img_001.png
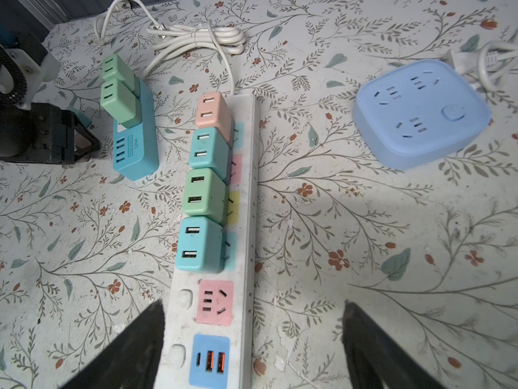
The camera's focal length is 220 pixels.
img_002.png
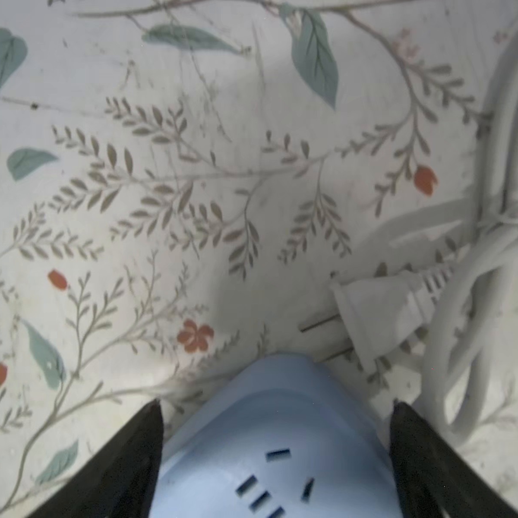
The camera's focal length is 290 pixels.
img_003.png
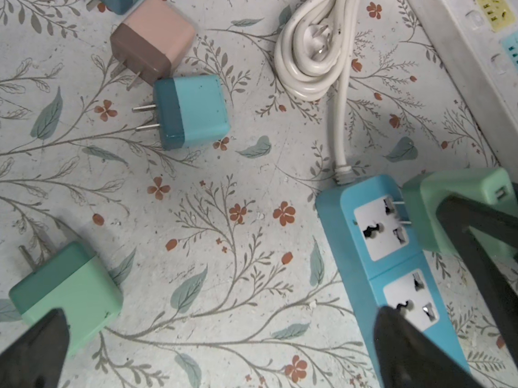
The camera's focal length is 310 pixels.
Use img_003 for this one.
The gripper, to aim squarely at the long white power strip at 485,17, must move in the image up.
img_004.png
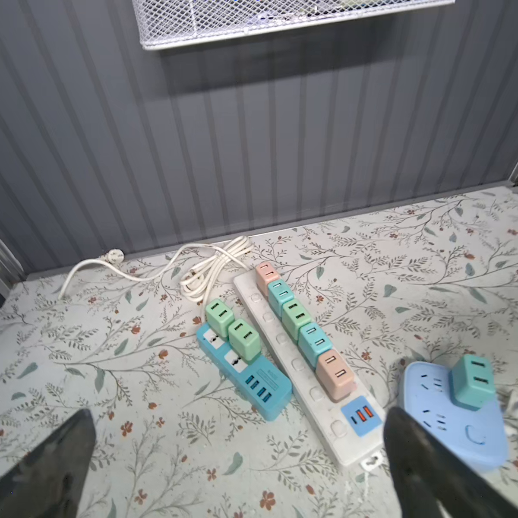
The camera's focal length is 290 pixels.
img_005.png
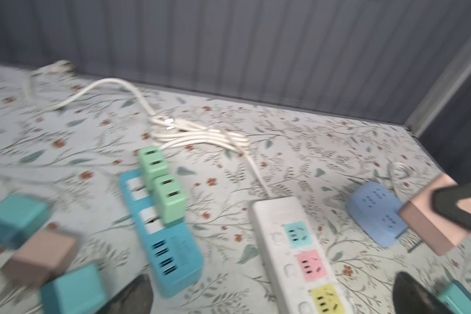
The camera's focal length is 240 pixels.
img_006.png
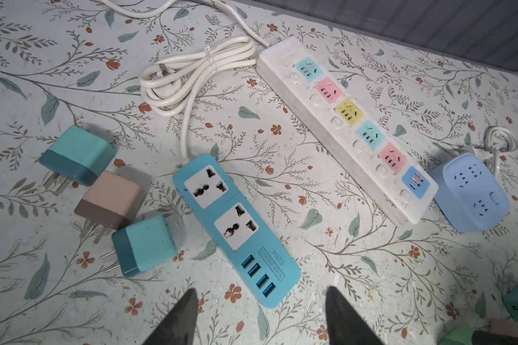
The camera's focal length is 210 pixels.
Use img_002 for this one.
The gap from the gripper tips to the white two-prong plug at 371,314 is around 0.05 meters.
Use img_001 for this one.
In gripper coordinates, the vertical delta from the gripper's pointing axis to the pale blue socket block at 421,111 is 0.06 meters up.
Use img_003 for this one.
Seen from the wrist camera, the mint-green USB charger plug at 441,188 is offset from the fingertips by 0.12 meters right.
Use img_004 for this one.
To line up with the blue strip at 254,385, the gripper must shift right.
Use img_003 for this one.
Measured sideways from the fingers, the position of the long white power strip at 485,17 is 0.24 meters right.
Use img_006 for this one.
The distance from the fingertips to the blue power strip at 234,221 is 0.12 meters.
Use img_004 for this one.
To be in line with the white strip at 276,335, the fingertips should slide 0.06 meters right.
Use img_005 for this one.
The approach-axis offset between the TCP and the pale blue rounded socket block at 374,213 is 0.26 meters.
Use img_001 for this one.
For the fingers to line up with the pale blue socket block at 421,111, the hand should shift 0.17 meters right.
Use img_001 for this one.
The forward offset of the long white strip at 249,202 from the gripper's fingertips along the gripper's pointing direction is 0.13 meters.
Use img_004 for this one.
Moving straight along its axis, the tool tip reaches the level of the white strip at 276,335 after 0.27 meters.
